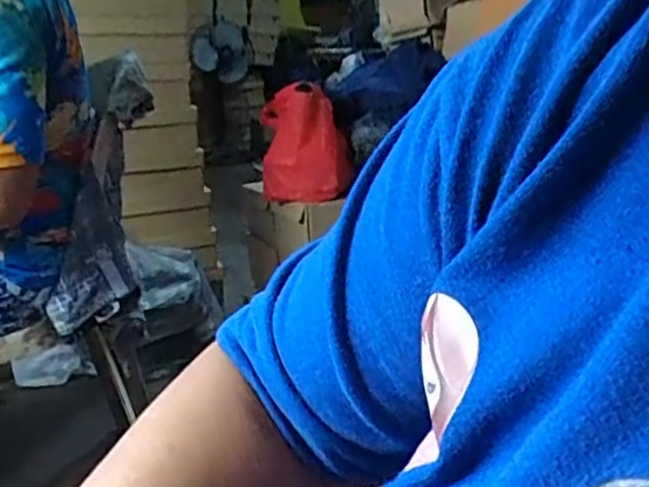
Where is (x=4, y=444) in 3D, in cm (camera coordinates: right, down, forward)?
(-70.5, 44.2, 150.3)

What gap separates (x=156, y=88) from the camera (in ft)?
5.70

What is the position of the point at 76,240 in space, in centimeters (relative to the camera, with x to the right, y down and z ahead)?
(-35.0, -0.4, 96.5)

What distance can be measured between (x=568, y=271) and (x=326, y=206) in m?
0.94

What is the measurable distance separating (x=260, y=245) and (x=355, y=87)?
1.079ft

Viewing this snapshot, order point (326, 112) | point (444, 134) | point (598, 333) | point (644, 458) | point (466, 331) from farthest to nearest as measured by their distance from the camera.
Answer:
point (326, 112) > point (444, 134) > point (466, 331) > point (598, 333) > point (644, 458)

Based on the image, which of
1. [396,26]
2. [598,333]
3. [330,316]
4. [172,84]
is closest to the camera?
[598,333]

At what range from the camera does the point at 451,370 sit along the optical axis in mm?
195

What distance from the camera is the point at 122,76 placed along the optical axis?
3.185 ft

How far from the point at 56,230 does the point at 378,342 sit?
779mm

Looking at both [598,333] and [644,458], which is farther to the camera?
[598,333]

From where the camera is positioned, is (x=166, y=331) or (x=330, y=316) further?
(x=166, y=331)

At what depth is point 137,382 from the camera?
121.5 centimetres

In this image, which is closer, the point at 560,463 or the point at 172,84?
the point at 560,463

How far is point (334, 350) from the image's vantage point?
0.870ft

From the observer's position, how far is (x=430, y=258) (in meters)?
0.23

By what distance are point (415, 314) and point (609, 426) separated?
0.09 metres

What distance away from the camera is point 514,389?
0.18 metres

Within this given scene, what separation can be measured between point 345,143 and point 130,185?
0.75 meters

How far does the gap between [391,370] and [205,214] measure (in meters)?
1.81

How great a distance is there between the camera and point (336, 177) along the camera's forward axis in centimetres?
115.0

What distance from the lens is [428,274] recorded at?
0.23 metres

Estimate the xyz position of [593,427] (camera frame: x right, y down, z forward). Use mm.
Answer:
(60, 41, 154)
